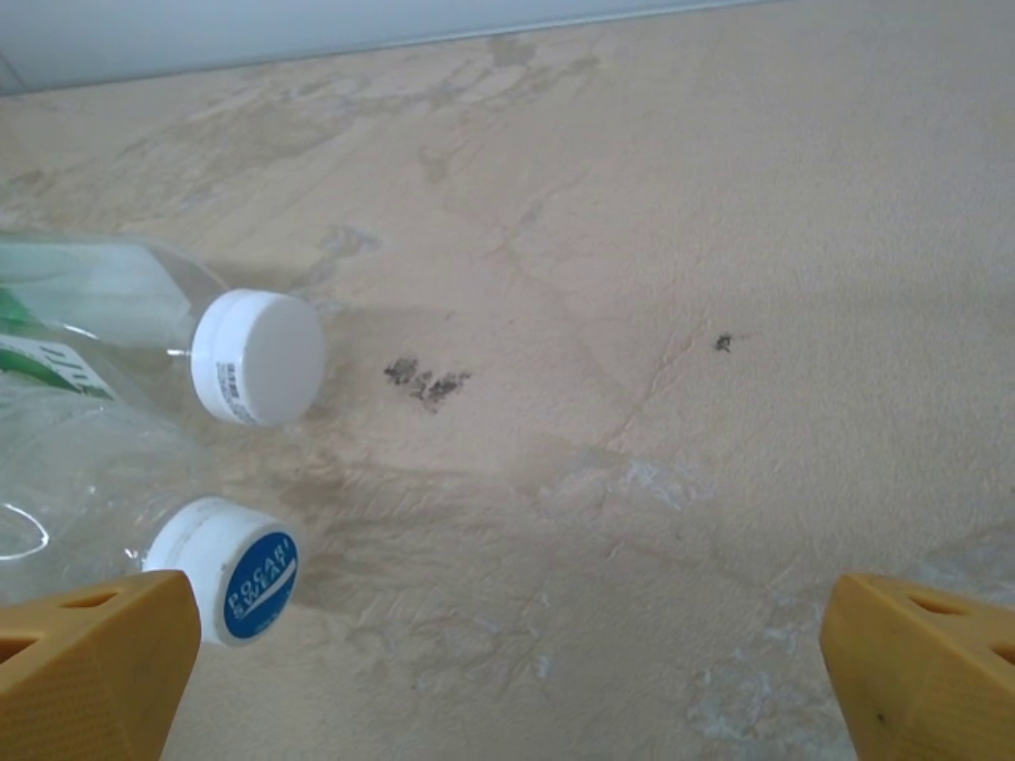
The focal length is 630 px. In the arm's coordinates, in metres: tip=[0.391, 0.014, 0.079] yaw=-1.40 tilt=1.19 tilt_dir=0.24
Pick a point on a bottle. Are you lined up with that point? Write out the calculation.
Bottle: pixel (111, 317)
Where the gripper would land if it went straight down: (556, 710)
Error right in the picture ~ -0.124 m
Error up in the picture ~ 0.098 m
Picture right, in the arm's axes = (cos(yaw), sin(yaw)) = (cos(-1.40), sin(-1.40)) = (0.170, -0.985)
Picture up, in the arm's axes = (-sin(yaw), cos(yaw)) = (0.985, 0.170)
Move = error right * picture right + error up * picture up = -0.124 * (0.170, -0.985) + 0.098 * (0.985, 0.170) = (0.075, 0.139) m
Target = tip + move = (0.391, 0.014) + (0.075, 0.139) = (0.466, 0.153) m
Distance to move = sqrt(0.075**2 + 0.139**2) = 0.158 m
Lined up (within 0.02 m)? 0.158 >= 0.02, so no
